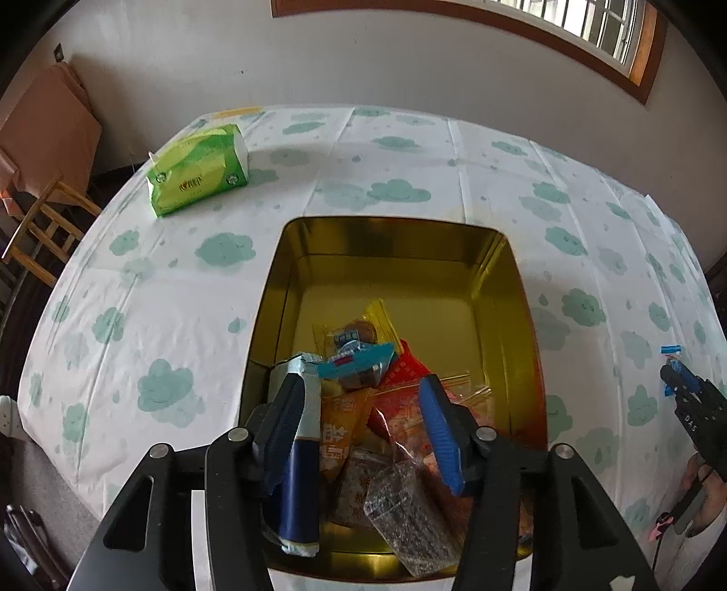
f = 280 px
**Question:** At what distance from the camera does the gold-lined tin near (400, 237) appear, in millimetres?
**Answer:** The camera is 212 millimetres from the gold-lined tin near (400, 237).

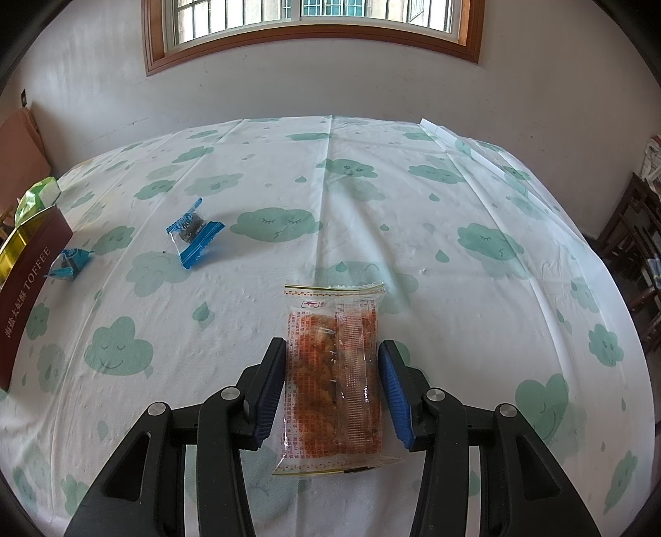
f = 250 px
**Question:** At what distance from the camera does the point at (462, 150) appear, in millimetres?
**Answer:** The camera is 324 millimetres from the point at (462, 150).

